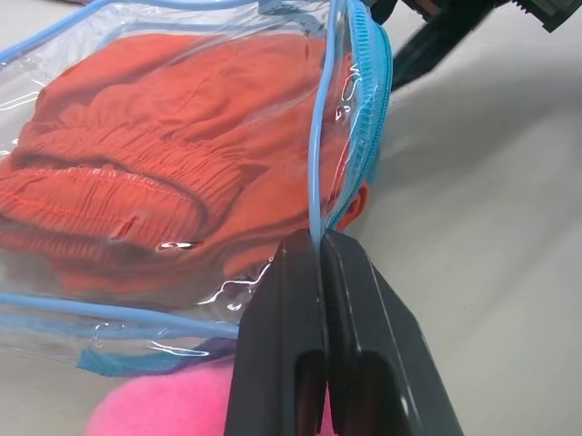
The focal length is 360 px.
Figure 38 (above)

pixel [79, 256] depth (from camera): 121 millimeters
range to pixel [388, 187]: 188 millimeters
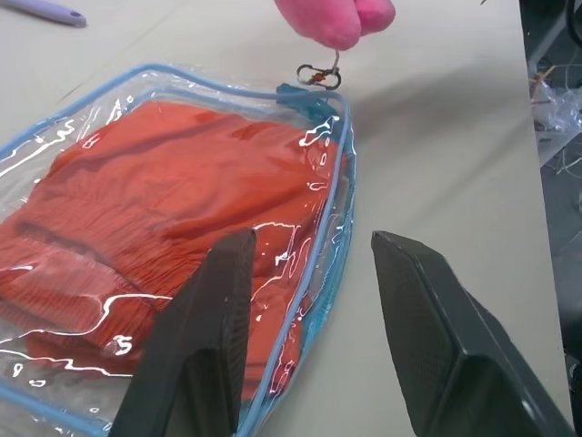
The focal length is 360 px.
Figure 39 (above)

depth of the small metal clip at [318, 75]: 320 millimeters
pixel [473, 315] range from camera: 63 millimeters
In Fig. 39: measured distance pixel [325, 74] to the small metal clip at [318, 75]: 6 millimeters
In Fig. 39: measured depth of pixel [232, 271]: 73 millimeters
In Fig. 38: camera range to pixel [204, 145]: 130 millimeters
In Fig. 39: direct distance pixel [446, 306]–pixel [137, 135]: 224 millimeters
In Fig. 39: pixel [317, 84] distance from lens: 310 millimeters
